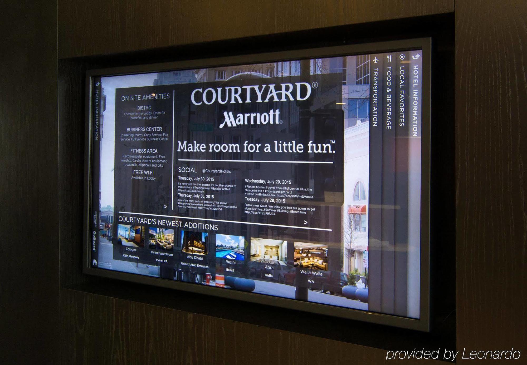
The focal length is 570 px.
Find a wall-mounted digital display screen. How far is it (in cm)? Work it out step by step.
Pixel: (265, 177)
Edges: (91, 169), (425, 188)
Span in the image = √((425 - 91)² + (188 - 169)²) = 335 px
Actual span ≈ 105.7 cm
Distance = focal length · actual span / span in the image = 570 · 105.7 / 335 = 179.8 cm
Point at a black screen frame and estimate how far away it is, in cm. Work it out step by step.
Pixel: (269, 58)
Edges: (84, 163), (427, 187)
Span in the image = √((427 - 84)² + (187 - 163)²) = 344 px
Actual span ≈ 103.3 cm
Distance = focal length · actual span / span in the image = 570 · 103.3 / 344 = 171.2 cm
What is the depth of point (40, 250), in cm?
209.1
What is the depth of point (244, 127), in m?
1.829
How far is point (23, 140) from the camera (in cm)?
211.9
